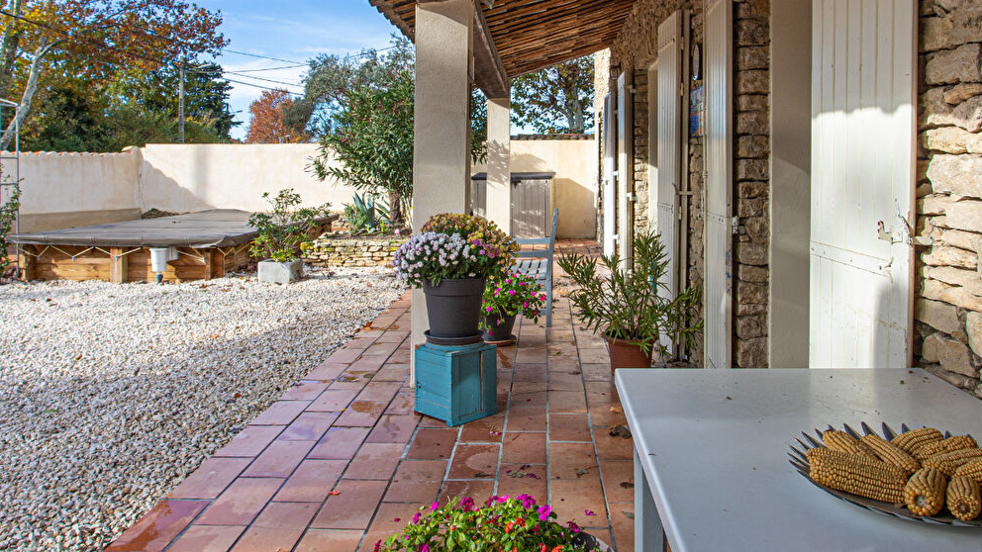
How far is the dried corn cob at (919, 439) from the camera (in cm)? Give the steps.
Endpoints: (890, 443), (943, 434)
Physical size ≈ 9.2 cm
Apparent size = √((943 - 890)² + (443 - 434)²) = 54 px
Focal length ≈ 700 px
Depth = focal length · physical size / apparent size = 700 · 9.2 / 54 = 119.3 cm
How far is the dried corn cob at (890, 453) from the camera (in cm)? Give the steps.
Endpoints: (864, 436), (915, 472)
Physical size ≈ 10.2 cm
Apparent size = √((915 - 864)² + (472 - 436)²) = 62 px
Depth = focal length · physical size / apparent size = 700 · 10.2 / 62 = 115.2 cm
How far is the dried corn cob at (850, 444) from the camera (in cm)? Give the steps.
Endpoints: (822, 437), (870, 451)
Physical size ≈ 8.6 cm
Apparent size = √((870 - 822)² + (451 - 437)²) = 50 px
Depth = focal length · physical size / apparent size = 700 · 8.6 / 50 = 120.4 cm
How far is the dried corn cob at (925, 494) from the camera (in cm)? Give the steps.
Endpoints: (925, 466), (925, 516)
Physical size ≈ 7.4 cm
Apparent size = 516 - 466 = 50 px
Depth = focal length · physical size / apparent size = 700 · 7.4 / 50 = 103.6 cm
